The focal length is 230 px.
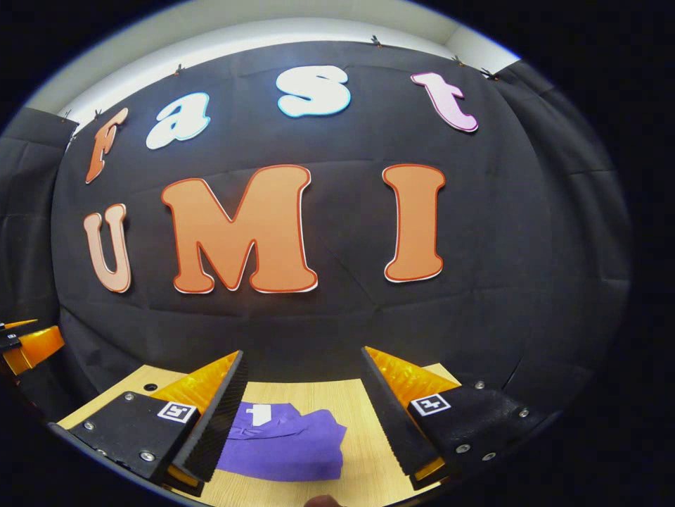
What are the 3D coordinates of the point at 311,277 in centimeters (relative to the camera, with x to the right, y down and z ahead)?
(-5.6, 6.1, 49.2)

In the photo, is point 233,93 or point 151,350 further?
point 151,350

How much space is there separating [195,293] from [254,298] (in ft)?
0.502

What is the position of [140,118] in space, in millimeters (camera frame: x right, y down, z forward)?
(-564, -496, 360)

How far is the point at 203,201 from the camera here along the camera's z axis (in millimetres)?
415

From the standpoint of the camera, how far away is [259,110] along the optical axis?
417 millimetres

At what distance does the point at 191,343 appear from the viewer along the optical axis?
503mm

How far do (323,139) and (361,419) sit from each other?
2.547 feet

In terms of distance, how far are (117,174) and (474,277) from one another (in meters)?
1.107

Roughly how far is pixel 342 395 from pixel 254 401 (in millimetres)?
260

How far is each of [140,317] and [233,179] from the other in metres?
0.549

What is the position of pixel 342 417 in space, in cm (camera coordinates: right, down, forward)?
(4.0, 48.2, 44.5)

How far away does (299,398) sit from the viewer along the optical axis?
1.732 feet

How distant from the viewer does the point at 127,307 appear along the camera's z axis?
44.3cm

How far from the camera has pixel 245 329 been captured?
1.674ft

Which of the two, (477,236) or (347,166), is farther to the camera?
(477,236)

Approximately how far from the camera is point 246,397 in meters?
0.503

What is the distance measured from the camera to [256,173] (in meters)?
0.428

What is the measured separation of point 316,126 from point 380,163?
174mm

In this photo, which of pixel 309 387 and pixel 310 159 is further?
pixel 309 387

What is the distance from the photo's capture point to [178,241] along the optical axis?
42.2 cm
